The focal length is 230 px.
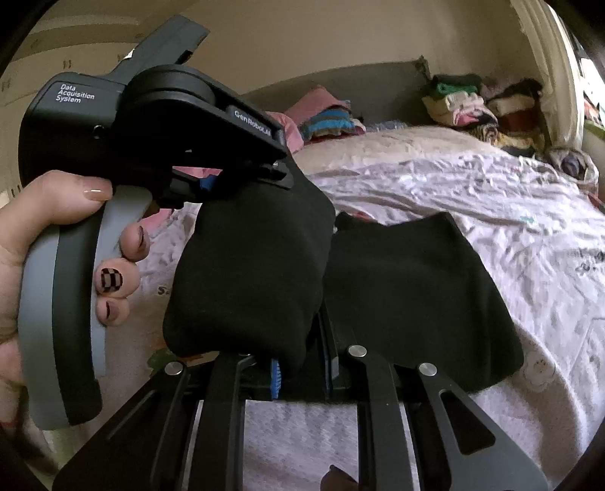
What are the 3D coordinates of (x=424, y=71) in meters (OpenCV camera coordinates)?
(1.043, -1.487, 1.325)

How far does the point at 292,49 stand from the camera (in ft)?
5.20

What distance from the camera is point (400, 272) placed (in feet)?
0.67

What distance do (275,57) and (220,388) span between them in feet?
8.07

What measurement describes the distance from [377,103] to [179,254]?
6.107 ft

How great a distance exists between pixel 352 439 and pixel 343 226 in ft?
0.84

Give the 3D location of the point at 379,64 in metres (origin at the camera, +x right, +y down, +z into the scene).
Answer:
(0.669, -1.569, 1.433)

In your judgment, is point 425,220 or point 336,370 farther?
point 425,220

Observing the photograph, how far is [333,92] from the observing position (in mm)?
1610

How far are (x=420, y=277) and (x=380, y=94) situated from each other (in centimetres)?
191.6

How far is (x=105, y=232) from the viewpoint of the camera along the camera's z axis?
7.1 cm

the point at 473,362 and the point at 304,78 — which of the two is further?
the point at 304,78

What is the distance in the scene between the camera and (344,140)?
131.9 cm

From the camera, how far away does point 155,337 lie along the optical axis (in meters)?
0.23

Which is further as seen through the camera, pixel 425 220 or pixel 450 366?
pixel 425 220

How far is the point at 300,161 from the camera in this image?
1021 millimetres

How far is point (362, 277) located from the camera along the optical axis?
8.26 inches
